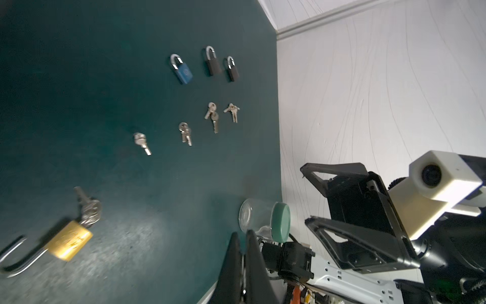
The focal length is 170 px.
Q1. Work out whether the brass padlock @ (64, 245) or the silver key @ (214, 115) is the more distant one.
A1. the silver key

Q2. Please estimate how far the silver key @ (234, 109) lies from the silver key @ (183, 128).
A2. 16.5cm

